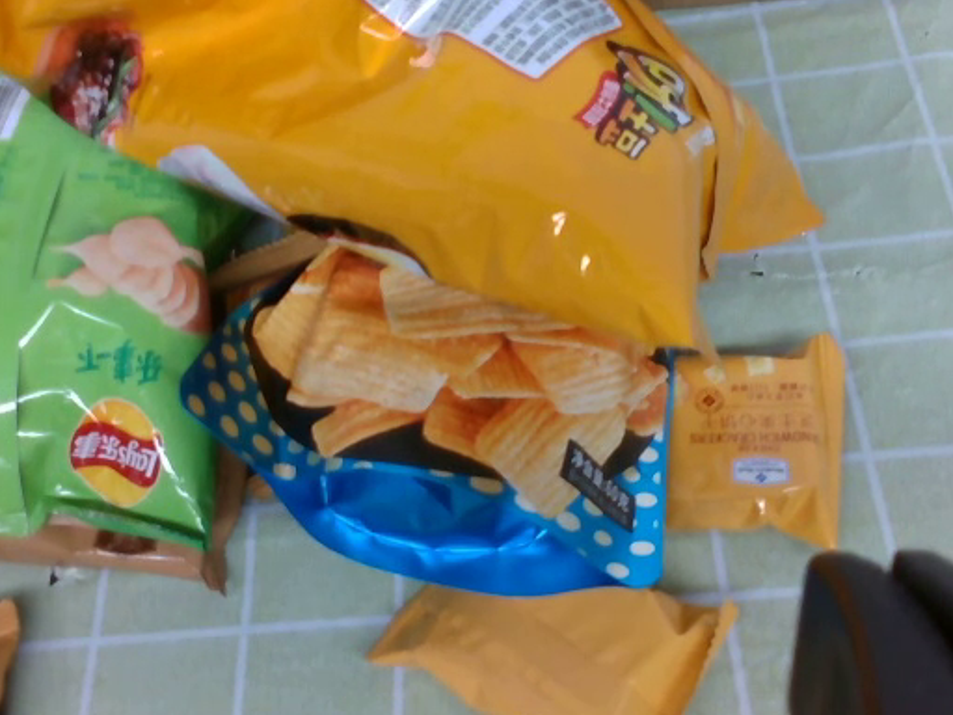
the blue chip bag depth value: 30.3 centimeters.
width (the yellow packet @ (756,419)): 4.8 centimeters.
est. distance the yellow packet @ (756,419) to the blue chip bag @ (401,503): 10.5 centimeters.
